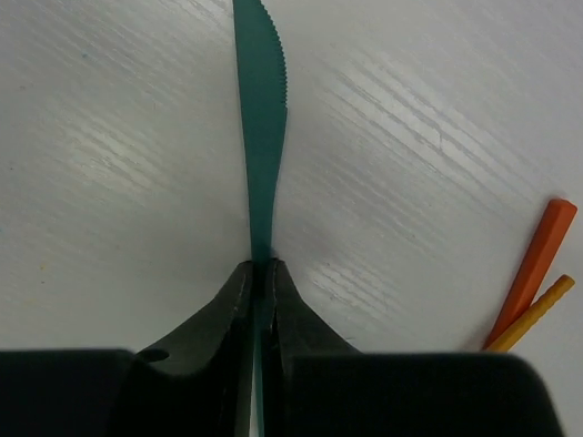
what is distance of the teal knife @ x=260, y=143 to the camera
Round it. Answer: The camera is separated from the teal knife @ x=260, y=143 by 0.13 m.
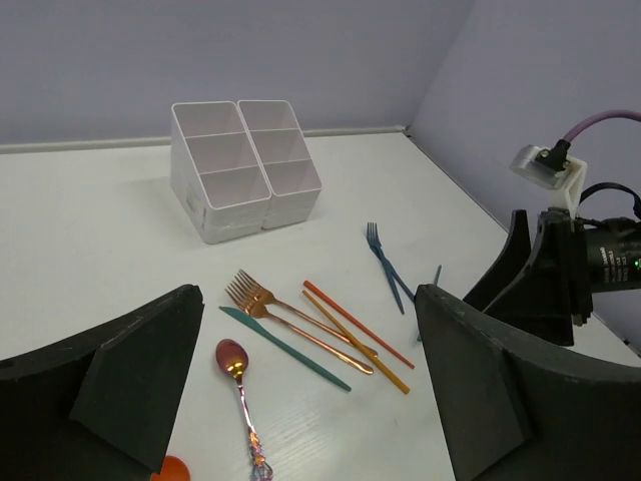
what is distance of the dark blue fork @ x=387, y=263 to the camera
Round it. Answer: The camera is separated from the dark blue fork @ x=387, y=263 by 0.64 m.
